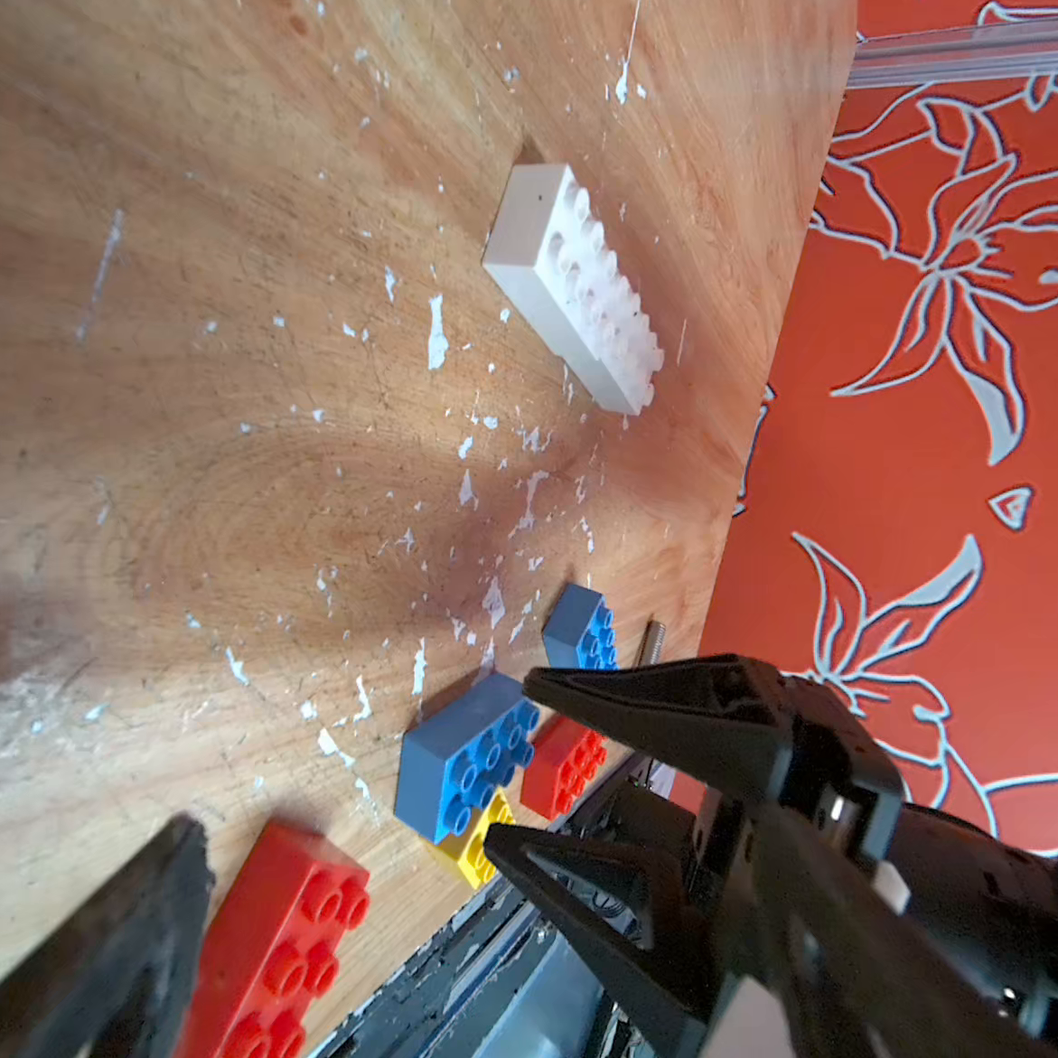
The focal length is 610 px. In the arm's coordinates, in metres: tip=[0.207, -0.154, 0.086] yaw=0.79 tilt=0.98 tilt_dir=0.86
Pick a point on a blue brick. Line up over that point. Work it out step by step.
Blue brick: at (464, 751)
Where the gripper would land: (189, 676)
Error right in the image ≈ 0.077 m
Error up in the image ≈ -0.072 m
Image right, in the arm's axes = (cos(yaw), sin(yaw)) = (cos(0.79), sin(0.79)) = (0.704, 0.710)
Image up, in the arm's axes = (-sin(yaw), cos(yaw)) = (-0.710, 0.704)
Move = error right * image right + error up * image up = 0.077 * (0.704, 0.710) + (-0.072) * (-0.710, 0.704) = (0.105, 0.004) m
Target = tip + move = (0.207, -0.154) + (0.105, 0.004) = (0.312, -0.150) m
Distance to move = sqrt(0.105^2 + 0.004^2) = 0.105 m
Already lined up (within 0.02 m)? 0.105 >= 0.02, so no
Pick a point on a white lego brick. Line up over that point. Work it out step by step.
White lego brick: at (549, 257)
Where the gripper would land: (189, 676)
Error right in the image ≈ 0.119 m
Error up in the image ≈ 0.074 m
Image right, in the arm's axes = (cos(yaw), sin(yaw)) = (cos(0.79), sin(0.79)) = (0.704, 0.710)
Image up, in the arm's axes = (-sin(yaw), cos(yaw)) = (-0.710, 0.704)
Move = error right * image right + error up * image up = 0.119 * (0.704, 0.710) + 0.074 * (-0.710, 0.704) = (0.031, 0.137) m
Target = tip + move = (0.207, -0.154) + (0.031, 0.137) = (0.238, -0.017) m
Distance to move = sqrt(0.031^2 + 0.137^2) = 0.140 m
Already lined up (within 0.02 m)? 0.140 >= 0.02, so no
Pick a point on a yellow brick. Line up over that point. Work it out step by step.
Yellow brick: at (464, 848)
Where the gripper would land: (189, 676)
Error right in the image ≈ 0.078 m
Error up in the image ≈ -0.118 m
Image right, in the arm's axes = (cos(yaw), sin(yaw)) = (cos(0.79), sin(0.79)) = (0.704, 0.710)
Image up, in the arm's axes = (-sin(yaw), cos(yaw)) = (-0.710, 0.704)
Move = error right * image right + error up * image up = 0.078 * (0.704, 0.710) + (-0.118) * (-0.710, 0.704) = (0.139, -0.028) m
Target = tip + move = (0.207, -0.154) + (0.139, -0.028) = (0.346, -0.182) m
Distance to move = sqrt(0.139^2 + (-0.028)^2) = 0.142 m
Already lined up (within 0.02 m)? 0.142 >= 0.02, so no
